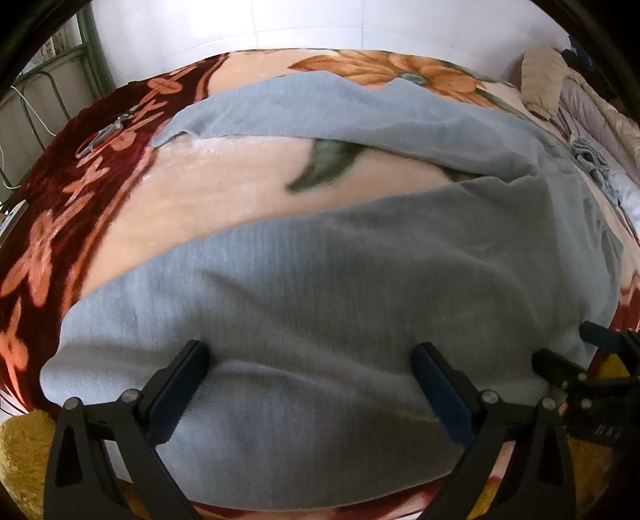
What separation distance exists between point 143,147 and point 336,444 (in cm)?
35.0

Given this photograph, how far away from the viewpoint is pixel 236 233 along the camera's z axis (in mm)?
126

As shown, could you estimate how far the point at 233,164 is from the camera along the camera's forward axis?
0.557 ft

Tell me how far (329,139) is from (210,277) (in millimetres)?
140

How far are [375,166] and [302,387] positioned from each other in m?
0.144

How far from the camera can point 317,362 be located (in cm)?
9.9

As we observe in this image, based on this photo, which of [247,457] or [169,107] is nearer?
[247,457]

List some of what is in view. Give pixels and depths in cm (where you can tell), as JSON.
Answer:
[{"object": "metal bed rail", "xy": [52, 80]}, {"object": "beige jacket", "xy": [544, 80]}, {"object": "floral blanket", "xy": [224, 192], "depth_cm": 15.2}]

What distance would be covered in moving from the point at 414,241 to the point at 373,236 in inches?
0.90

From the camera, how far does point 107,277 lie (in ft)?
0.403

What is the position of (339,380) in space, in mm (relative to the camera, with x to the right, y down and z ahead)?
(12, 45, 95)

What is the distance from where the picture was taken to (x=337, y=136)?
17.4 cm

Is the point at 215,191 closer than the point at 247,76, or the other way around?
the point at 215,191

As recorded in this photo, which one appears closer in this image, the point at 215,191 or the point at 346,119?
the point at 215,191

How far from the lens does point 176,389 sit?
7.4 centimetres

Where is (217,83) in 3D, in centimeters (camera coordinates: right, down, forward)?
(-18.5, -38.1, 35.6)

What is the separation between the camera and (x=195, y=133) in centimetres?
20.8

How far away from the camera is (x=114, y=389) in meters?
0.087
